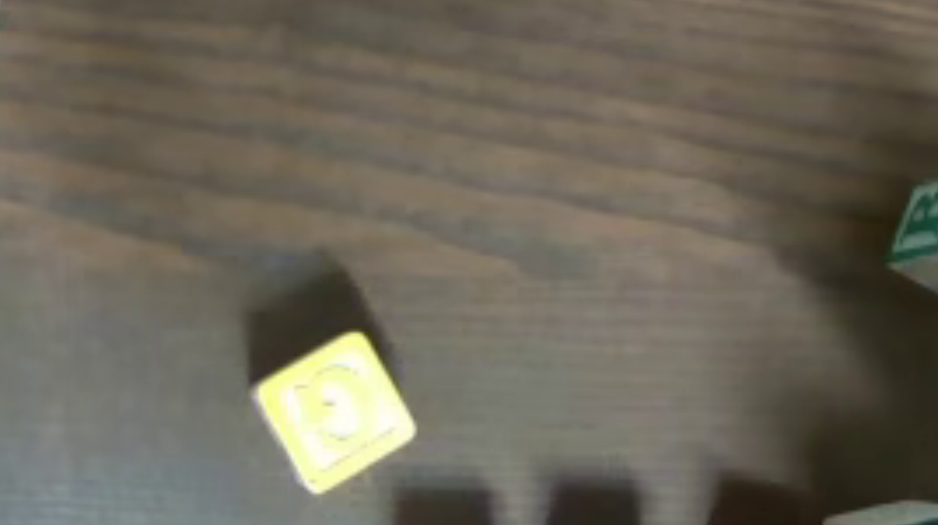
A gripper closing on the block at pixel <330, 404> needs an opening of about 31 mm.
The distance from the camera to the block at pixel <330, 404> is 279 mm.
